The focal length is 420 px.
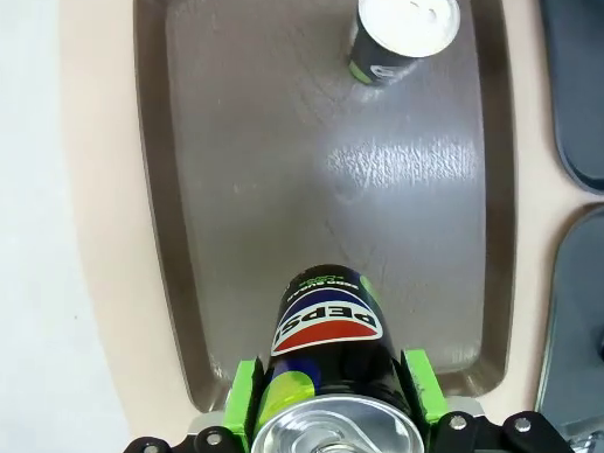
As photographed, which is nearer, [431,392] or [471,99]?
[431,392]

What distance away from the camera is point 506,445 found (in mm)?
90

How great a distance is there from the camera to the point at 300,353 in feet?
0.430

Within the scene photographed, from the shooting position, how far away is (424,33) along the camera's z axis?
0.195 m

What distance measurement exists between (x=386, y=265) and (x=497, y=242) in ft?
0.319

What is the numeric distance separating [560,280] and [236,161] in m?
0.308

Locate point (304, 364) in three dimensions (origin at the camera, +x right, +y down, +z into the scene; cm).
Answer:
(0.1, 4.2, 12.3)

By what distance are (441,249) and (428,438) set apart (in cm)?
25.2

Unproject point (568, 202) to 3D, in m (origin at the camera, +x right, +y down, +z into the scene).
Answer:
(0.238, -0.024, 0.327)

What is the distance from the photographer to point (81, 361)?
1.255ft

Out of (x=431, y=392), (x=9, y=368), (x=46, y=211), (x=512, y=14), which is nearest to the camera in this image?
(x=431, y=392)

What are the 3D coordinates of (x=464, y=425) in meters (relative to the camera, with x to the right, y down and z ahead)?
(0.042, 0.051, 0.095)

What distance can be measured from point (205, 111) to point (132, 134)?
0.067 m

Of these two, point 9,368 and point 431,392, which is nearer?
point 431,392

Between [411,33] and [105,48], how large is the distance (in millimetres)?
263

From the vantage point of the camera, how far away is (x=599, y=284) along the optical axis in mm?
339

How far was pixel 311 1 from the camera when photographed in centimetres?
30.3

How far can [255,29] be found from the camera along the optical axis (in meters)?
0.310

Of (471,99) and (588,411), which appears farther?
(588,411)

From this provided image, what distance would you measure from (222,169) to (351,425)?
0.261m

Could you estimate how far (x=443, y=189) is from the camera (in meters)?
0.329

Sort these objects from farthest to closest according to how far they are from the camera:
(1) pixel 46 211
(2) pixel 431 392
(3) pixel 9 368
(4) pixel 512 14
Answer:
(3) pixel 9 368 > (1) pixel 46 211 > (4) pixel 512 14 > (2) pixel 431 392

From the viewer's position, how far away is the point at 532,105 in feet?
1.025
